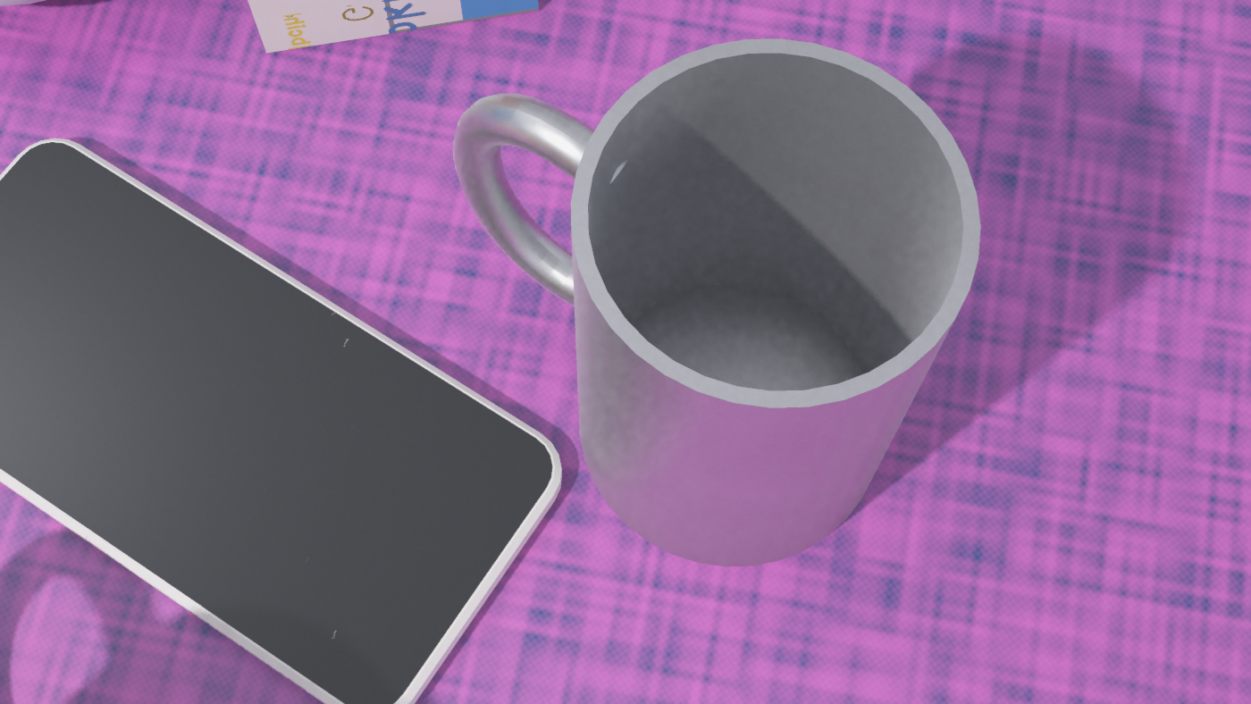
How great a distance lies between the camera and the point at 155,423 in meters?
0.37

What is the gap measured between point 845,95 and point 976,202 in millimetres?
34

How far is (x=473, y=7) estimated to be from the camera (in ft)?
1.37

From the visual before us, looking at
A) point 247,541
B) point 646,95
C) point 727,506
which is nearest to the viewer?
point 646,95

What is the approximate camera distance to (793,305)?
1.282ft

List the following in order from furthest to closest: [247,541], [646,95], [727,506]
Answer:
[247,541] > [727,506] > [646,95]

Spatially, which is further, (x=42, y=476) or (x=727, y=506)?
(x=42, y=476)

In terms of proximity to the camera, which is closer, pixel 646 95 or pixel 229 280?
pixel 646 95

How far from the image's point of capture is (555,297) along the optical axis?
395 mm

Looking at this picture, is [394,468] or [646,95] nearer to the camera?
[646,95]

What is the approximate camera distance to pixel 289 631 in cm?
35.7

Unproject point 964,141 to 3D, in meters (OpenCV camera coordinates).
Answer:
(0.085, -0.053, 0.412)

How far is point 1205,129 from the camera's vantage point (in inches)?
16.32

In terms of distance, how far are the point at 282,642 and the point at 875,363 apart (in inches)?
5.71

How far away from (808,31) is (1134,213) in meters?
0.09

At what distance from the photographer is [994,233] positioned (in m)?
0.40

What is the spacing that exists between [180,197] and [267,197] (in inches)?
0.84

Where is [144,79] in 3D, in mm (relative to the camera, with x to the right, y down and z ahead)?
(-122, -69, 416)

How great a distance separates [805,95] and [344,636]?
0.15 meters

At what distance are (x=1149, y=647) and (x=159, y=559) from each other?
0.725 ft

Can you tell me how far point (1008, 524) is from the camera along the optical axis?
1.234 ft

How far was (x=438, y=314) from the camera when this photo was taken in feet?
1.29

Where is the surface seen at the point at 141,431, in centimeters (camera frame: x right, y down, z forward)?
(-11.0, 1.8, 37.3)
